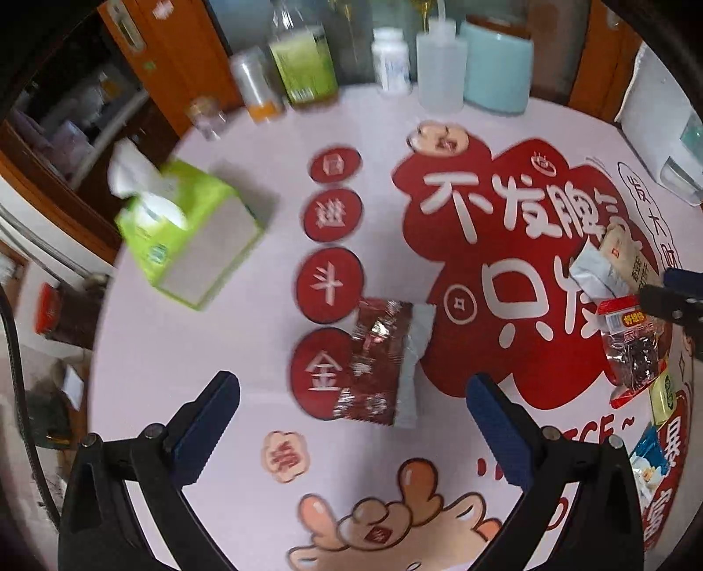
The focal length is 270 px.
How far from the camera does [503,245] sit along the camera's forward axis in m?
0.194

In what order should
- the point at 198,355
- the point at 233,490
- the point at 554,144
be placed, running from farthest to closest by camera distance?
the point at 554,144 → the point at 198,355 → the point at 233,490

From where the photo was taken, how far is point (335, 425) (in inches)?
6.56

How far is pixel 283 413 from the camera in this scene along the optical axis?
0.174 metres

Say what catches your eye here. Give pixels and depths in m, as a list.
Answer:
- dark red snack packet [377, 364]: 0.164 m

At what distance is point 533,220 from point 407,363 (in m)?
0.177

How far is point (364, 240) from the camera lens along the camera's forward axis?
0.705 ft

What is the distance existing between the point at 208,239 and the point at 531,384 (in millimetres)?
262

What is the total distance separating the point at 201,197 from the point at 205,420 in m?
0.165

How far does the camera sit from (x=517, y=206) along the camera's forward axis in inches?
8.11

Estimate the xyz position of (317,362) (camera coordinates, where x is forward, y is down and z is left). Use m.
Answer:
(0.184, 0.045, 0.022)

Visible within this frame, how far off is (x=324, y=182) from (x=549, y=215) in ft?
0.735

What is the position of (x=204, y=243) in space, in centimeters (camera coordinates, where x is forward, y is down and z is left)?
(18.1, -4.2, 11.0)

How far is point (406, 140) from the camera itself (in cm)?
25.4

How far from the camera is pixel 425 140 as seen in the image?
251mm

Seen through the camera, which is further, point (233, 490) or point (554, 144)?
point (554, 144)

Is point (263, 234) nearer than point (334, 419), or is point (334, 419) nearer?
point (334, 419)

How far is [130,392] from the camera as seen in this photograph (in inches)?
7.77
